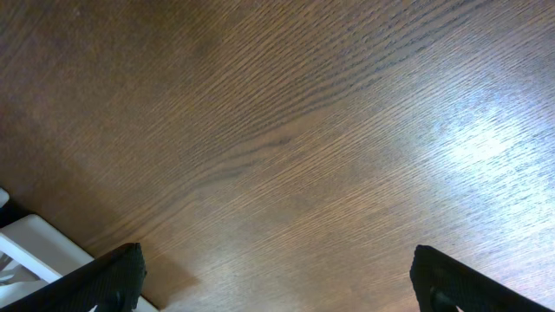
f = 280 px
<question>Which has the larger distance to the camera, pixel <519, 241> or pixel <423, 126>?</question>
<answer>pixel <519, 241></answer>
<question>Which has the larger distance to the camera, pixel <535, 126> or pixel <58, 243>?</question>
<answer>pixel <58, 243></answer>
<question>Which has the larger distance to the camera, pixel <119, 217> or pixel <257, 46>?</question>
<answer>pixel <119, 217></answer>
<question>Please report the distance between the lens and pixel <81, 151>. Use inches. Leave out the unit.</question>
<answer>9</answer>
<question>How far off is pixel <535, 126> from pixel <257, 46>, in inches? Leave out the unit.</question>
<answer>8</answer>
